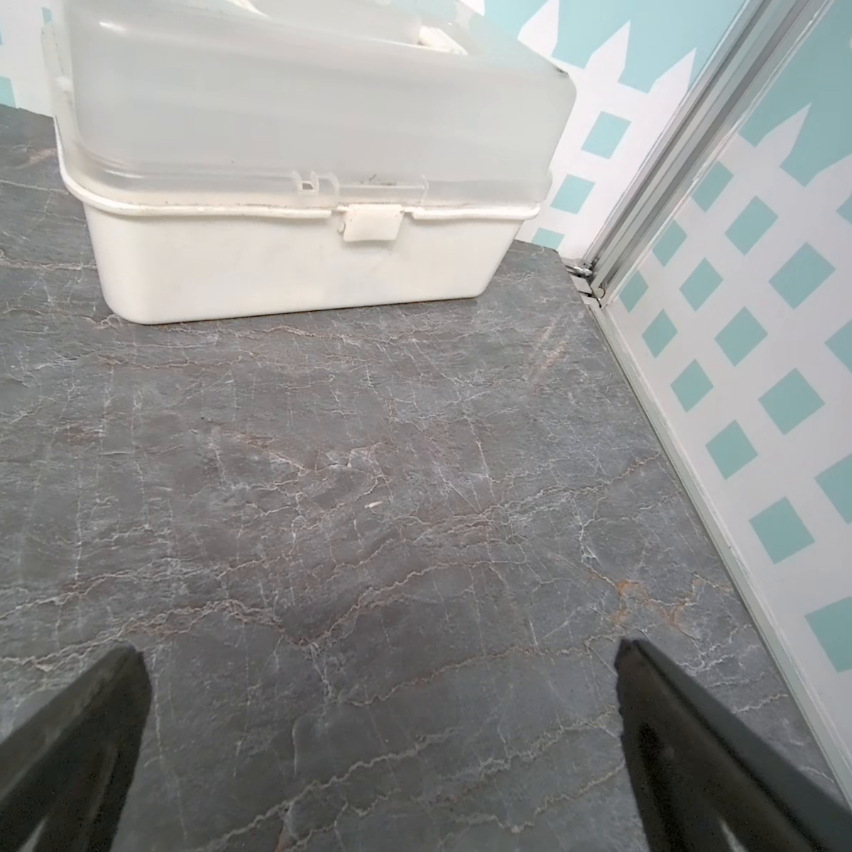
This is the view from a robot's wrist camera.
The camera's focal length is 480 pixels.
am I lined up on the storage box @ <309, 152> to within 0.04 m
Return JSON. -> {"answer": false}
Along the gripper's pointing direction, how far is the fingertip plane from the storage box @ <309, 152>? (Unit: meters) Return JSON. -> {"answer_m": 0.18}
